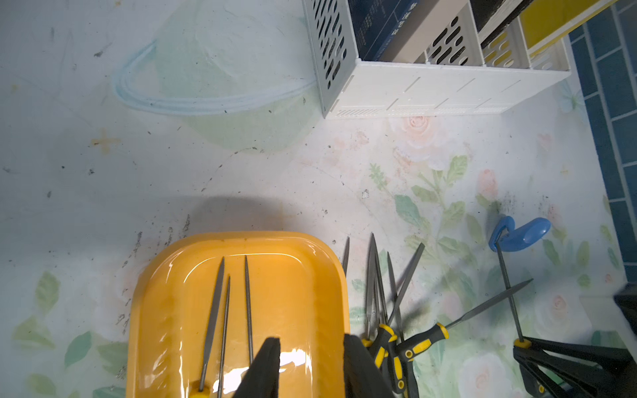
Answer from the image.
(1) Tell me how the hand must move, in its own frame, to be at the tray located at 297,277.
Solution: 0.6 inches to the left, 3.4 inches down, 5.2 inches forward
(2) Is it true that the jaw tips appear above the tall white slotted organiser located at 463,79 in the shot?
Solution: No
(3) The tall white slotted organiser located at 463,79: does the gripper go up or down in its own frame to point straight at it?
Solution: Up
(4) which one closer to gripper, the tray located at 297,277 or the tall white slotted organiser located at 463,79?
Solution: The tray
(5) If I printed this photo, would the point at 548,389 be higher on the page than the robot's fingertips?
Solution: No
